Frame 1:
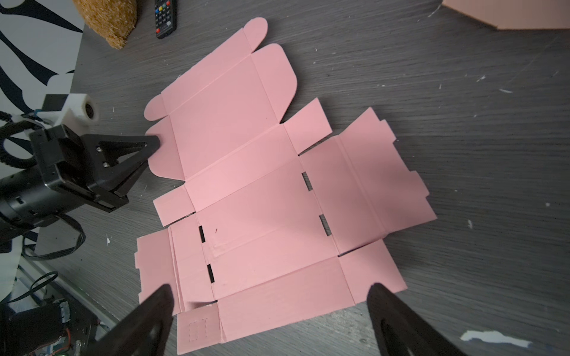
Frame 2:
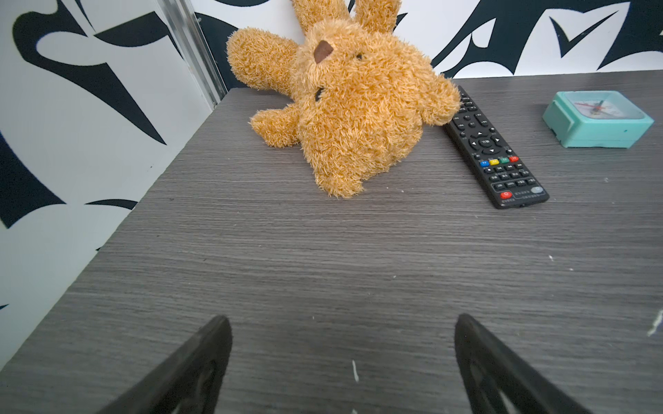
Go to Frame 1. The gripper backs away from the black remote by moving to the right.
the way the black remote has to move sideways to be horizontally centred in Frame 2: left.
